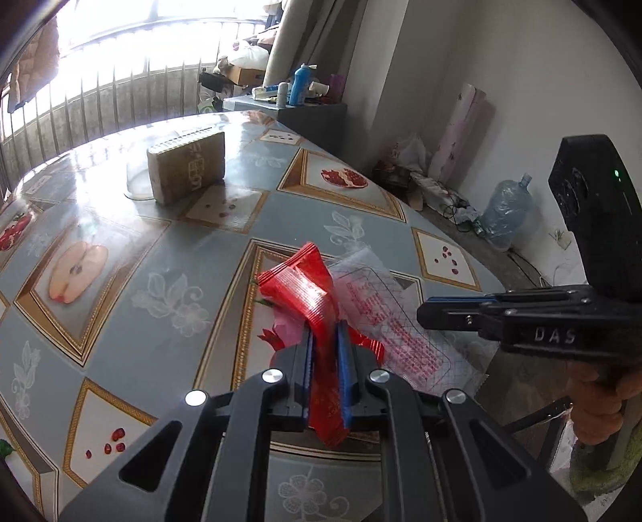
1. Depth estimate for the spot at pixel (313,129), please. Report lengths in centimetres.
101.9 cm
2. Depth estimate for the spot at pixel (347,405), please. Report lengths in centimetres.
7.0 cm
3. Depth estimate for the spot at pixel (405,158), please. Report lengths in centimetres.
133.8 cm
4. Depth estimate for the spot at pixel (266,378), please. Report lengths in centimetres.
7.7 cm
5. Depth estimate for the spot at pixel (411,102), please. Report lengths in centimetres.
117.6 cm
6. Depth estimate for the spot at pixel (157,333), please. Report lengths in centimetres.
11.6 cm
